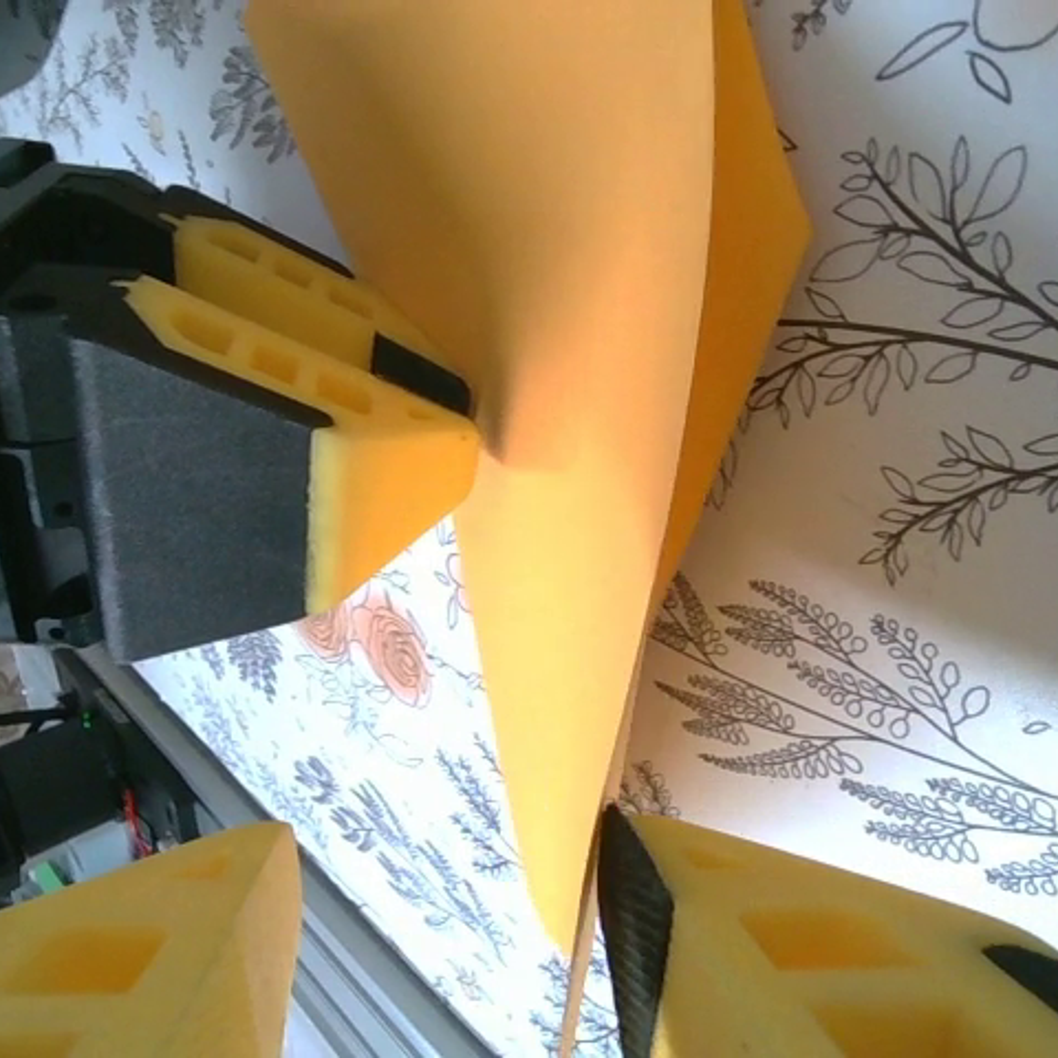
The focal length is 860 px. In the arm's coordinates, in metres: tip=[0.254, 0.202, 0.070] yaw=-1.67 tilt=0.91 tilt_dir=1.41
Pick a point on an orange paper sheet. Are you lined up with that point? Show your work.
Orange paper sheet: pixel (510, 155)
Where the gripper would land if lowered vertically: (777, 665)
Error right in the picture ~ -0.052 m
Error up in the picture ~ 0.072 m
Picture right, in the arm's axes = (cos(yaw), sin(yaw)) = (cos(-1.67), sin(-1.67)) = (-0.099, -0.995)
Picture up, in the arm's axes = (-sin(yaw), cos(yaw)) = (0.995, -0.099)
Move = error right * picture right + error up * picture up = -0.052 * (-0.099, -0.995) + 0.072 * (0.995, -0.099) = (0.077, 0.045) m
Goal = tip + move = (0.254, 0.202) + (0.077, 0.045) = (0.331, 0.247) m
Distance to move = sqrt(0.077**2 + 0.045**2) = 0.089 m
Lined up (within 0.02 m)? 0.089 >= 0.02, so no
